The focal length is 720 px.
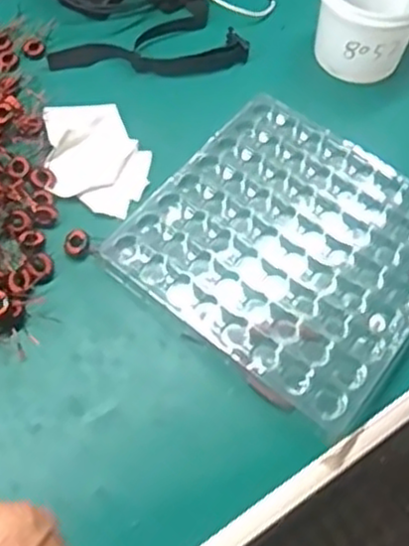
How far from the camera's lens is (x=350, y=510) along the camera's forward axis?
1.19 meters

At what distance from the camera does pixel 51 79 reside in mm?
841

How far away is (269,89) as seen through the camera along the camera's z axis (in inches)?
33.73

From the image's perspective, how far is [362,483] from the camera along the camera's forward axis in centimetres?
121.6

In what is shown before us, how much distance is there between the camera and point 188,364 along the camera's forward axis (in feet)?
2.30

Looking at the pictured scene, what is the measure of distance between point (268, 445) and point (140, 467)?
114 millimetres

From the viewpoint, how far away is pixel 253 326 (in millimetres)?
706

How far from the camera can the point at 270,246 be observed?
74.6 cm

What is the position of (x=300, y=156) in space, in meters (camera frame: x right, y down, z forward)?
(0.107, -0.132, 0.808)

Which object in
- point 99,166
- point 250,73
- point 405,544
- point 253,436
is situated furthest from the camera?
point 405,544

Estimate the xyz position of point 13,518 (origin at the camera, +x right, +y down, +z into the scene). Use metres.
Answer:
(-0.107, 0.134, 0.428)

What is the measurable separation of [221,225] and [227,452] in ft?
0.72

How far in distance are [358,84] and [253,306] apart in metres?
0.34

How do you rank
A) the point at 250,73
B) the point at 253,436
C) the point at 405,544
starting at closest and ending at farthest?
the point at 253,436, the point at 250,73, the point at 405,544

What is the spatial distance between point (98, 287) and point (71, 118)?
0.671 ft

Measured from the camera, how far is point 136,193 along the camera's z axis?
2.574 ft

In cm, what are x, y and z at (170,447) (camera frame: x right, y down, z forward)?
(-3.1, 14.9, 67.2)

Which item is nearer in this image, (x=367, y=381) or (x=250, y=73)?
(x=367, y=381)

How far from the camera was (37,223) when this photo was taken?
0.75m

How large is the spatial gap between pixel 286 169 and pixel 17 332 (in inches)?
13.09

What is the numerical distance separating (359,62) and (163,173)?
0.27m

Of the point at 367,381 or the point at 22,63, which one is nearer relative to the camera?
the point at 367,381
